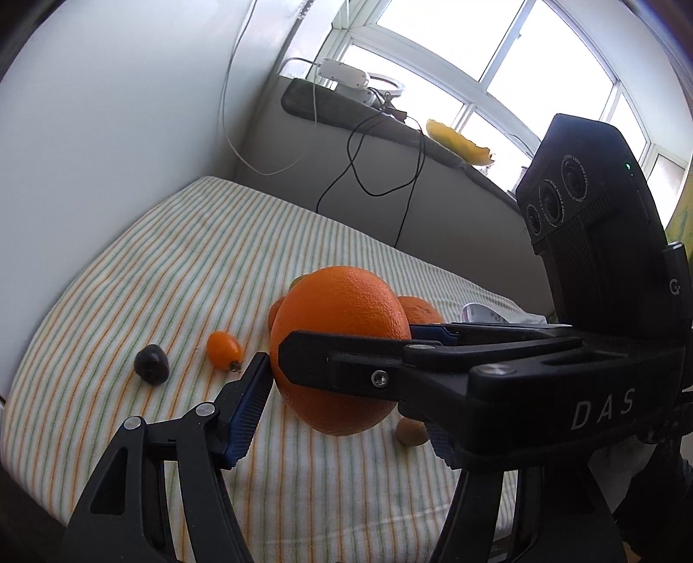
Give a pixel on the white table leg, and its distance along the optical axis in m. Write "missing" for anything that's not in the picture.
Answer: missing
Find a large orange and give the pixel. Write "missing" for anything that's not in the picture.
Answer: column 340, row 303
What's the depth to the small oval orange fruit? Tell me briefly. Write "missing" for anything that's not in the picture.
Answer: Along the camera's viewing axis, the small oval orange fruit is 0.165 metres out.
